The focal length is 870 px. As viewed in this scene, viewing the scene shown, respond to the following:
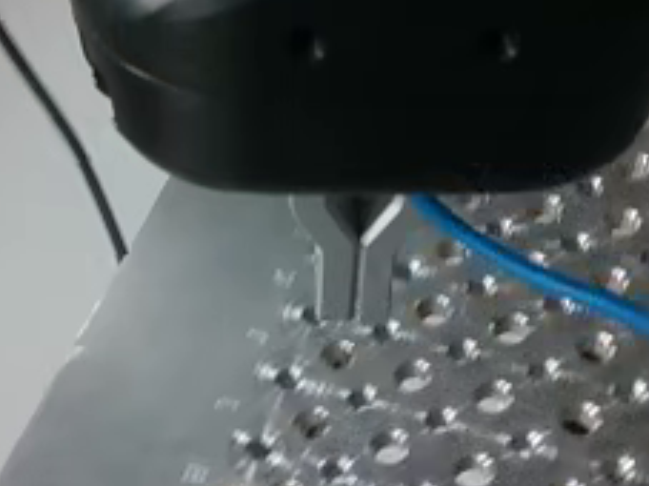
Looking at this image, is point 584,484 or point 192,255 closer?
point 584,484

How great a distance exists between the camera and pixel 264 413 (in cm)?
21.9

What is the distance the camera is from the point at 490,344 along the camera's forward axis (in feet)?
0.726

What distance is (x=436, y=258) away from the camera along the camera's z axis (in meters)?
0.238

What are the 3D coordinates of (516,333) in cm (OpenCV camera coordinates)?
(4.9, 2.3, 22.6)

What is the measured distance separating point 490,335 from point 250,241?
0.241 feet

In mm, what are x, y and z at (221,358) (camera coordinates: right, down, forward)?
(-27, 31, 230)

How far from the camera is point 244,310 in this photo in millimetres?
238

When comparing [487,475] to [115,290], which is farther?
[115,290]

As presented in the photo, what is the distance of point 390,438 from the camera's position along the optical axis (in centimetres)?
21.1

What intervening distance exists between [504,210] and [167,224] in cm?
9.8

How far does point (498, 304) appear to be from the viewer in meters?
0.228

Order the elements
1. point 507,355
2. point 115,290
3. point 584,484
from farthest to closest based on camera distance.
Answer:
1. point 115,290
2. point 507,355
3. point 584,484

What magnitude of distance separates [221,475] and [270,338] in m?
0.039

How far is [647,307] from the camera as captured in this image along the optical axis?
0.725 ft

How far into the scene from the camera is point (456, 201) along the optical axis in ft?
0.811

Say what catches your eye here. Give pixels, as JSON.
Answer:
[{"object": "blue cable", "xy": [601, 301]}]
